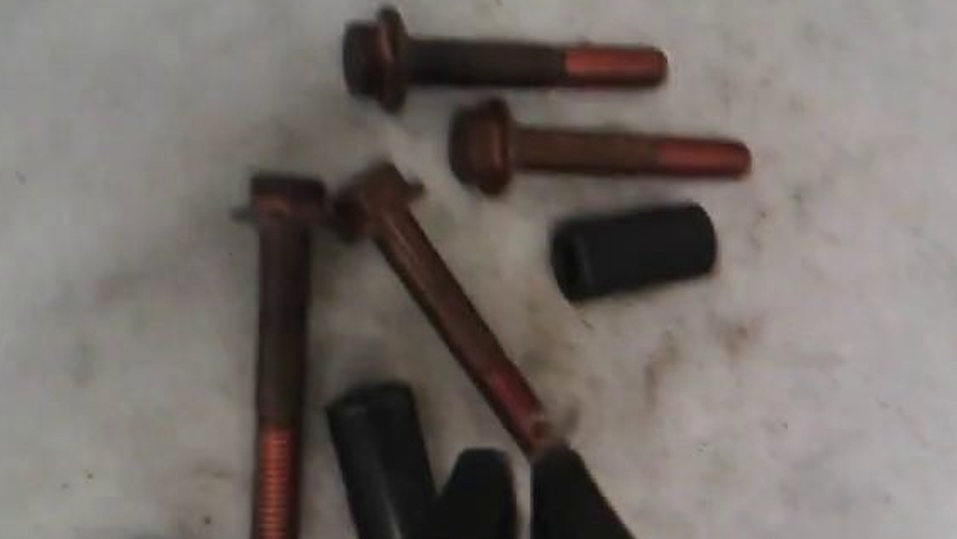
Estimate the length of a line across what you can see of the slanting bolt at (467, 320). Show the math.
Real size ≈ 6.7 cm
Endpoints: (350, 180), (548, 417)
Size in the image = √((548 - 350)² + (417 - 180)²) = 309 px
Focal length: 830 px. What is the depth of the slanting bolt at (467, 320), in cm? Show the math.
Depth = focal length · real size / size in the image = 830 · 6.7 / 309 = 18.0 cm
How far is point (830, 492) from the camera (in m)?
0.21
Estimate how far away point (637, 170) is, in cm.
18.8
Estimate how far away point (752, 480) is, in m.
0.21
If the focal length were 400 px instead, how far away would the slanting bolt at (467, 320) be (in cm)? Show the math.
Depth = focal length · real size / size in the image = 400 · 6.7 / 309 = 8.7 cm
